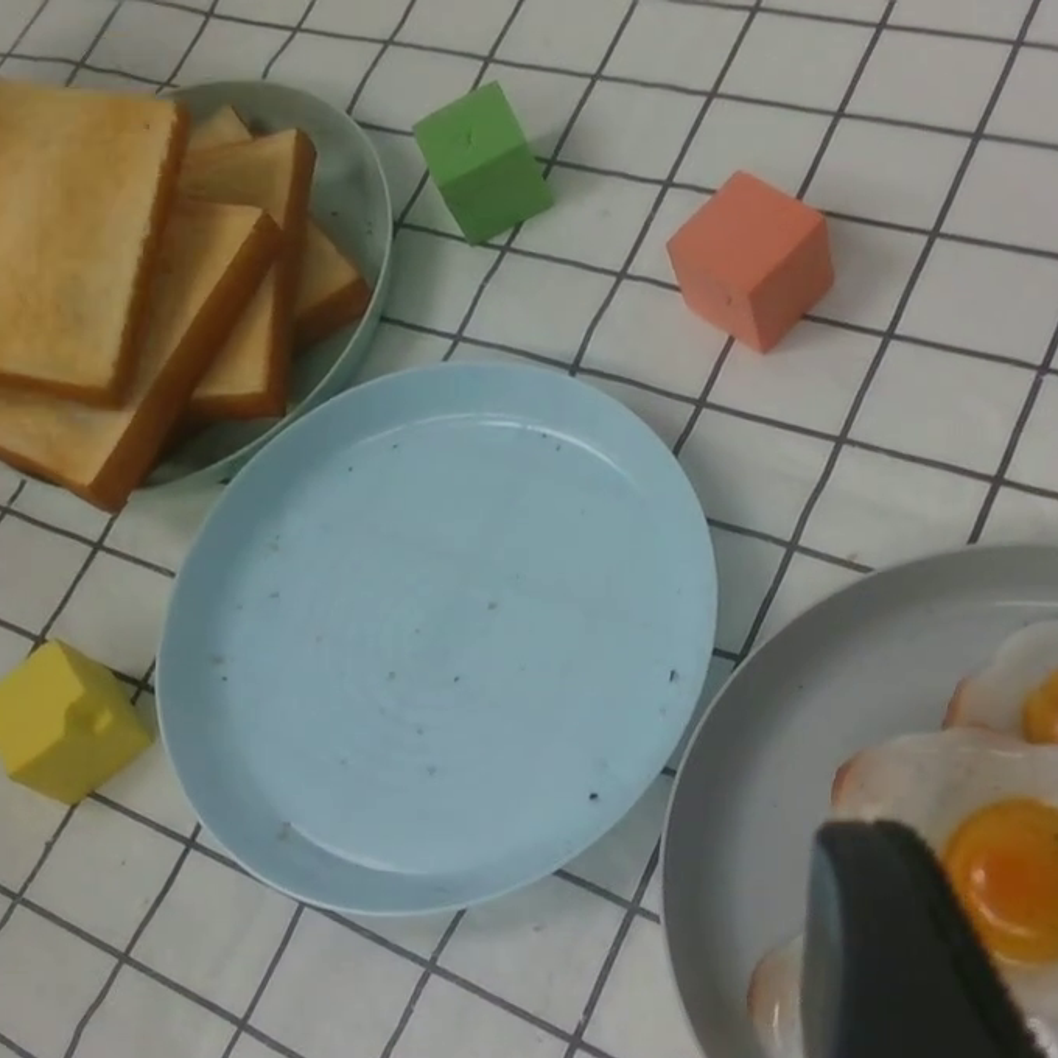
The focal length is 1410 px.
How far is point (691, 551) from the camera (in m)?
0.430
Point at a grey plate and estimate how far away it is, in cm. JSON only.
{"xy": [783, 730], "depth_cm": 40.7}
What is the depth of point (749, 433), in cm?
45.4
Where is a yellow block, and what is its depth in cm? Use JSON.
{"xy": [63, 718], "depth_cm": 45.5}
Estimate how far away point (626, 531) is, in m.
0.452
